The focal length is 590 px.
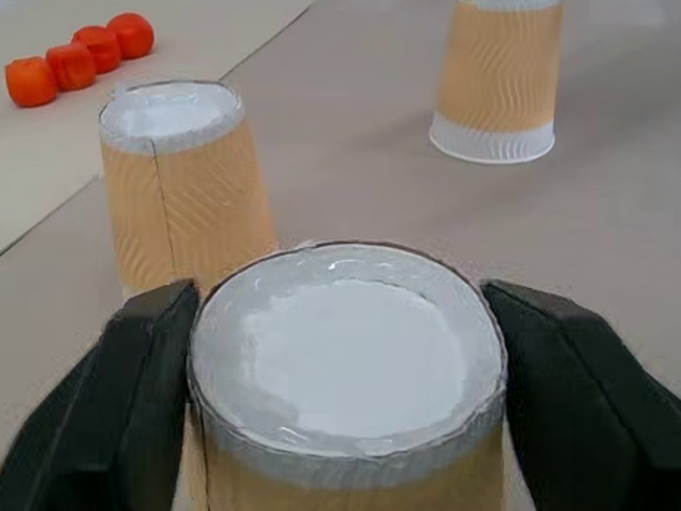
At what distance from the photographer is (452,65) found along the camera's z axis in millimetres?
334

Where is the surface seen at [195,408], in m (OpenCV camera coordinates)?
(-0.022, 0.023, 0.085)

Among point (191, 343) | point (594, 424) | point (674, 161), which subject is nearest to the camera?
point (594, 424)

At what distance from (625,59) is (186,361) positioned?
1.533 feet

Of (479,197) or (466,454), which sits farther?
(479,197)

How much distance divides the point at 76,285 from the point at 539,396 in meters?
0.232

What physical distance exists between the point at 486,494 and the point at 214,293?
55mm

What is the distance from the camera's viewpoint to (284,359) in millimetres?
90

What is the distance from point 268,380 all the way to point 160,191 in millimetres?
126

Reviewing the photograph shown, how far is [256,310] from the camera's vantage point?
0.098 meters

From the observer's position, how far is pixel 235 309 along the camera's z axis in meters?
0.099

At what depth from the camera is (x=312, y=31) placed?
55.8cm

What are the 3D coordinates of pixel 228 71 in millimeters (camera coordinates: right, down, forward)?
(-95, -155, 482)

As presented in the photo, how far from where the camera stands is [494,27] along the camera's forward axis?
0.307m

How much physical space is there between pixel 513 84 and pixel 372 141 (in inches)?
3.42

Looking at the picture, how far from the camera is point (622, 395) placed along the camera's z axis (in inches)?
2.70

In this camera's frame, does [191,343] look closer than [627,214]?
Yes

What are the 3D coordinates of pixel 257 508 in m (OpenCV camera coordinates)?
(-0.012, 0.035, 0.079)

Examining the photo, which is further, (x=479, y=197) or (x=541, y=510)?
(x=479, y=197)

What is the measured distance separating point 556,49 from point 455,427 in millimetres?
300

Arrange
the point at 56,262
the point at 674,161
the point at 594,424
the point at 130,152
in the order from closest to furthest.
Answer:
the point at 594,424, the point at 130,152, the point at 56,262, the point at 674,161

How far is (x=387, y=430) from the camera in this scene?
0.253ft

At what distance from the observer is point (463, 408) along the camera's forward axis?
8.0 centimetres
